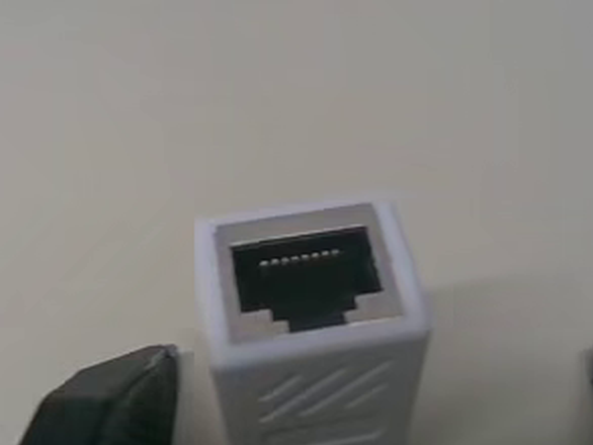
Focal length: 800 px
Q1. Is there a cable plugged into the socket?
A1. No, the socket is empty.

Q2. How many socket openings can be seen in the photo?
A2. There is one socket opening.

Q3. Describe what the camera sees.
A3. A white plastic piece with a network-style socket faces up toward the camera against a plain, pale surface. The socket has a metal rim and a row of small contacts inside. Dark gripper parts show at the lower left and the right edge.

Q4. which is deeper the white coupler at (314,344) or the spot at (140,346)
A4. the spot at (140,346)

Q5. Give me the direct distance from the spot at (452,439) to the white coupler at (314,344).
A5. 3 centimeters

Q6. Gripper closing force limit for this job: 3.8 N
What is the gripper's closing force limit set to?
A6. 3.8 N

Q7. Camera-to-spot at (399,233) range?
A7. 8 centimeters

